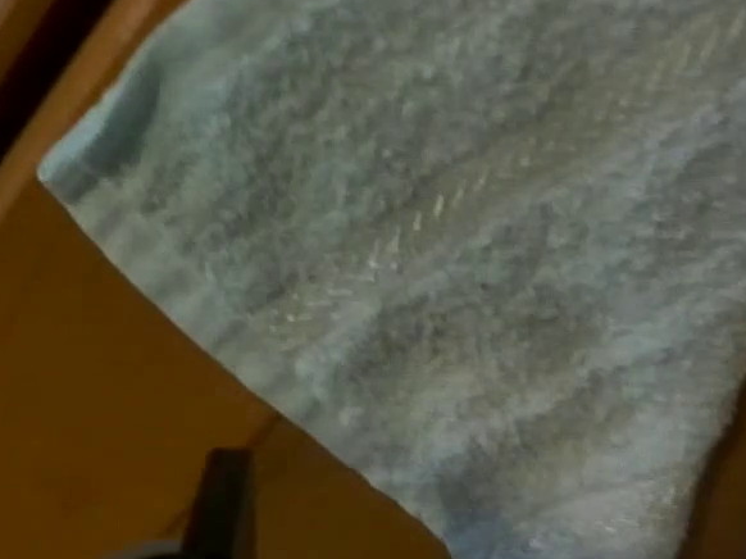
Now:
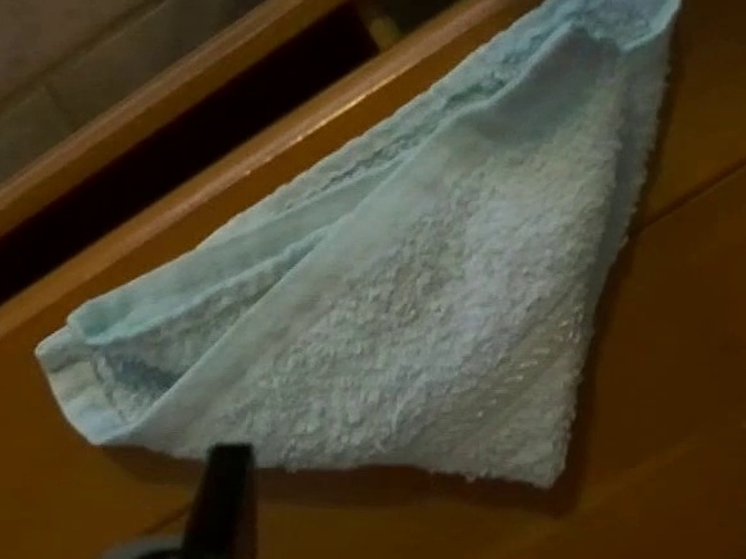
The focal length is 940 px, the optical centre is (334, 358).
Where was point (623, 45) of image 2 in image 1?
out of view
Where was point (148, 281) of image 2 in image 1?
[183, 36]
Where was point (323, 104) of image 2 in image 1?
out of view
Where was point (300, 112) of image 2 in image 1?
out of view
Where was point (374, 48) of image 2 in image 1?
out of view
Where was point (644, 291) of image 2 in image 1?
out of view
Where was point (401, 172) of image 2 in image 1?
out of view
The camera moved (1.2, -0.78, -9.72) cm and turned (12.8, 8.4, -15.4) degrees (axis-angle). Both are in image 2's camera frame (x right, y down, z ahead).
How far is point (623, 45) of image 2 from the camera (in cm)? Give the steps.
In image 1: out of view, so can't triangulate
Depth: about 27.2 cm
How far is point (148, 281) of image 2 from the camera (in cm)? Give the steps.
In image 1: (183, 36)
Lens distortion: small
With the camera's turn undone = (183, 36) rotated by (-12.8, -8.4, 15.4) degrees = (113, 204)
Disparity in y = 204 - 281 = -77 px
Pixels from centre = 204 - 358 = -154 px
Depth = (focal length * move down - pixels from centre * move ahead) / disparity = (940 * (-0.78) - (-154) * (-9.72)) / (-77) = (-733.2 - 1496.88) / (-77) = -2230.08 / (-77) = 29.0 cm
